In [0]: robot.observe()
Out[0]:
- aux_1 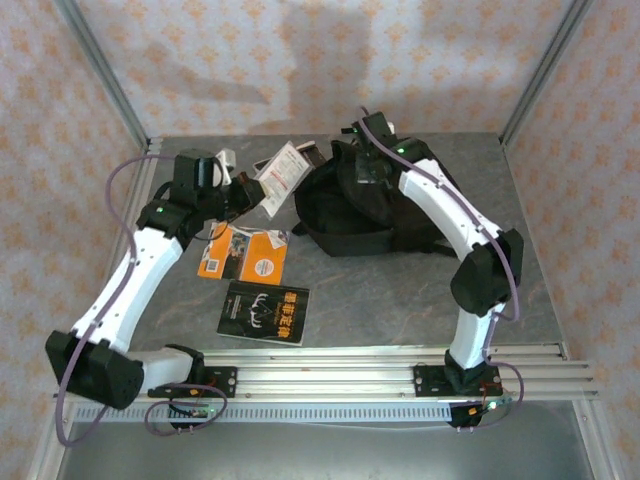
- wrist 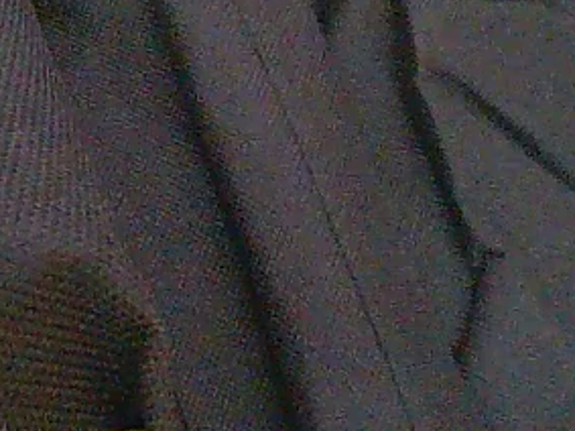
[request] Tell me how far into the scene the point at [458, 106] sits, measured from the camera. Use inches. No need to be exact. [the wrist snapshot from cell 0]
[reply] The camera is 9 inches from the point at [458, 106].
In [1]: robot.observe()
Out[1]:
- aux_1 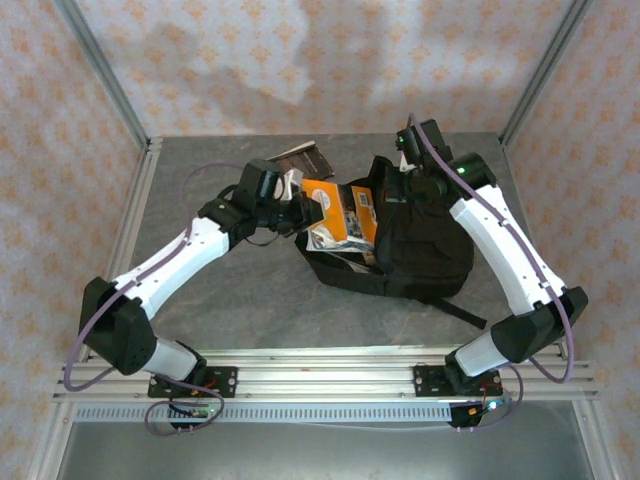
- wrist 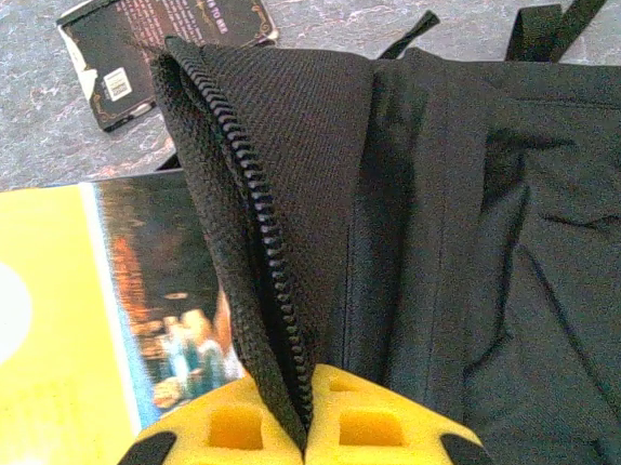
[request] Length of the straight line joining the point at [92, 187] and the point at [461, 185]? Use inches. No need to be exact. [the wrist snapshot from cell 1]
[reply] Close to 8 inches.
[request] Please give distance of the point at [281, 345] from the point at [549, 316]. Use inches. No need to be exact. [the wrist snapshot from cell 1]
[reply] Straight line: 9 inches.
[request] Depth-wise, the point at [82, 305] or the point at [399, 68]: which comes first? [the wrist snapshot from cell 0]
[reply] Pretty sure it's the point at [82, 305].
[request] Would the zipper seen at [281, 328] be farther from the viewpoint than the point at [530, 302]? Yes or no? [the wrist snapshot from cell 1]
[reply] no
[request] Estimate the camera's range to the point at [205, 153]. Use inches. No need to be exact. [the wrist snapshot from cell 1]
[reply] I'd say 3 inches.
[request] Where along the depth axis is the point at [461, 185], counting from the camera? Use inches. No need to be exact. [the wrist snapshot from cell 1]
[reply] About 10 inches.
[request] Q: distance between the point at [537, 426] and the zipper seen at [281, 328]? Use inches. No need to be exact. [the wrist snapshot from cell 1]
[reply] roughly 9 inches
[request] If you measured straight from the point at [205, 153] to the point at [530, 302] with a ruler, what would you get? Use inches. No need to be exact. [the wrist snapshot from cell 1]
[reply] About 9 inches, straight-line.
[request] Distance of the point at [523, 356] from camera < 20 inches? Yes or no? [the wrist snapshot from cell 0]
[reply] yes
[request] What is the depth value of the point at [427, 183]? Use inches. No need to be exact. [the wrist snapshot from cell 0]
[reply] It's about 9 inches away.
